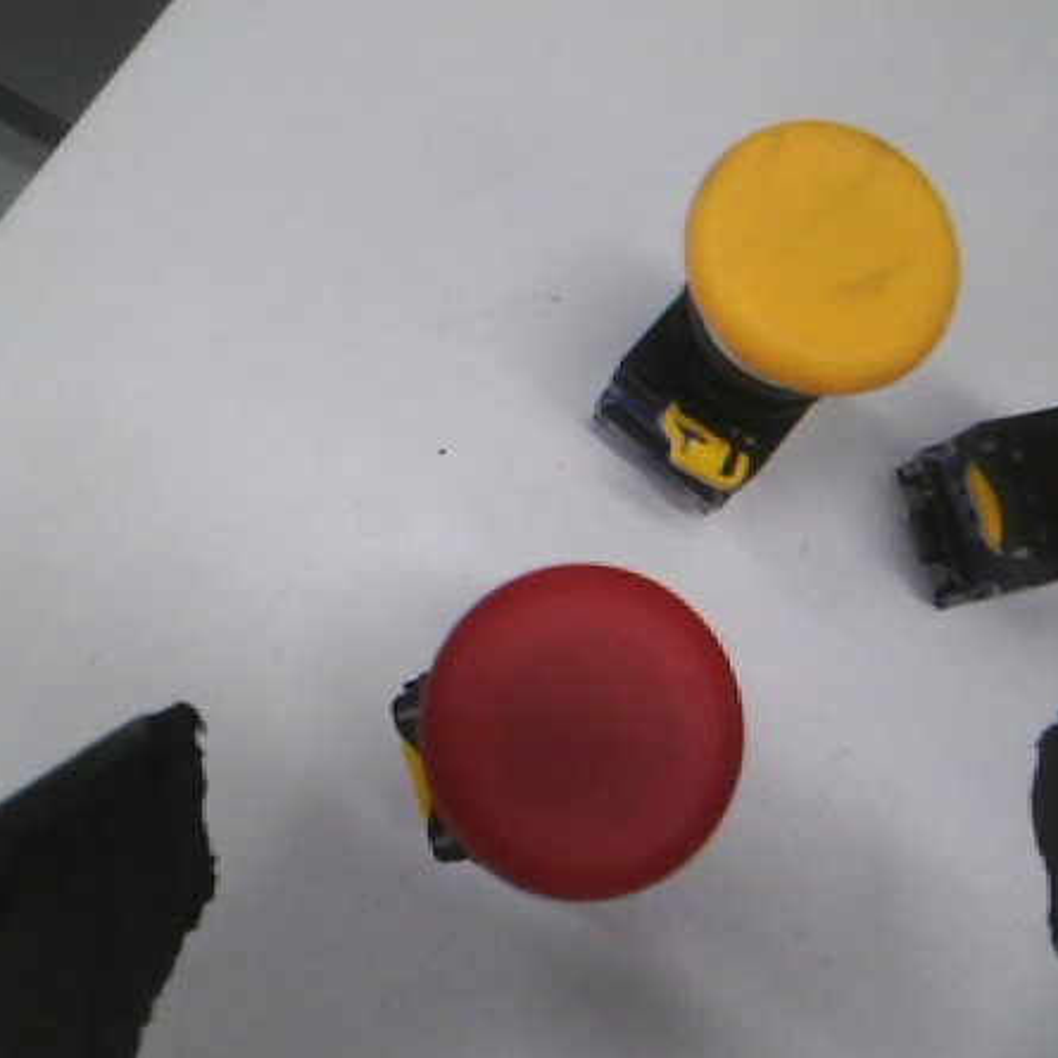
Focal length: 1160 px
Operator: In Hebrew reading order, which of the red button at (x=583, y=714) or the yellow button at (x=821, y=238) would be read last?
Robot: The red button
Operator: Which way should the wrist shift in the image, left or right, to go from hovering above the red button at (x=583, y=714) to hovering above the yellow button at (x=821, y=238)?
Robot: Right
